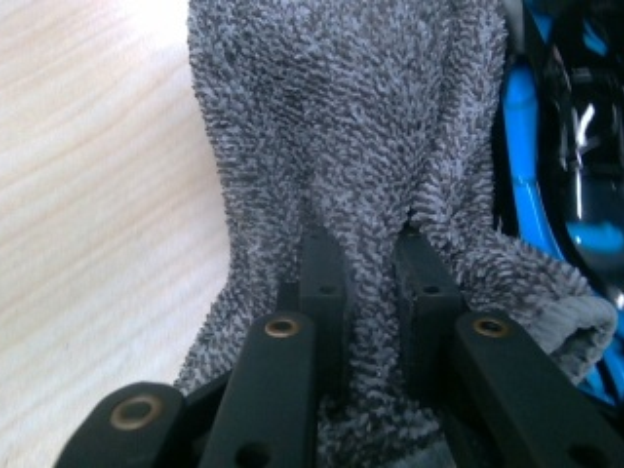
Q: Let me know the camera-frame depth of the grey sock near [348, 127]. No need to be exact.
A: 3 in
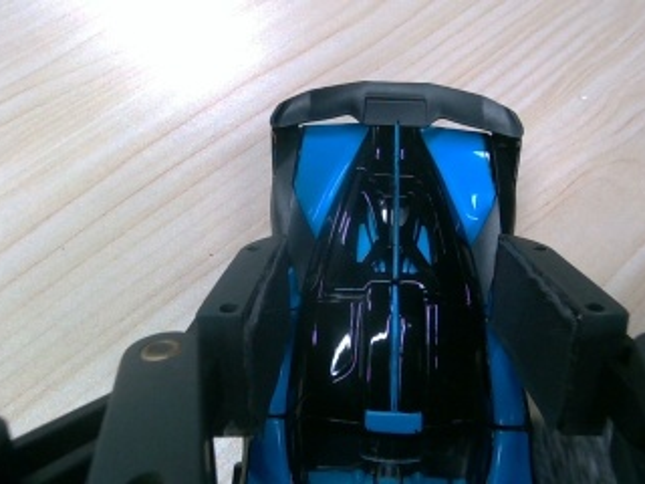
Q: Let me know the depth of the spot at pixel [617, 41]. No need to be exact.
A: 7 in
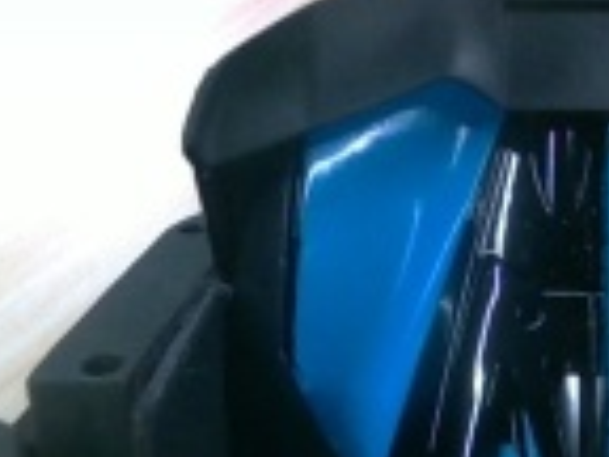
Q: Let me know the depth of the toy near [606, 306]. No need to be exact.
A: 3 in
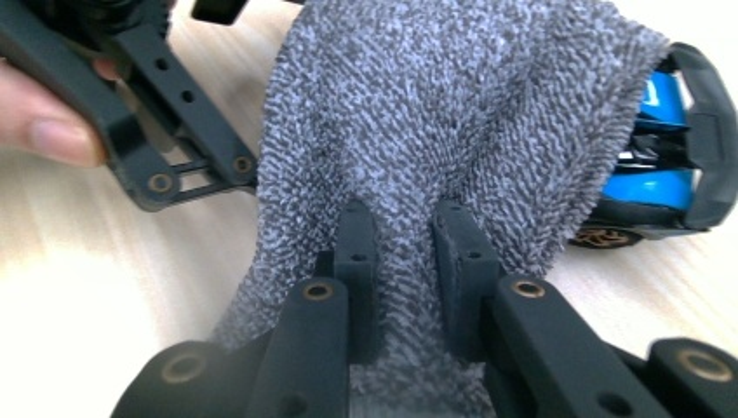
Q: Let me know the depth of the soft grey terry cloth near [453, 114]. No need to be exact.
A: 4 in
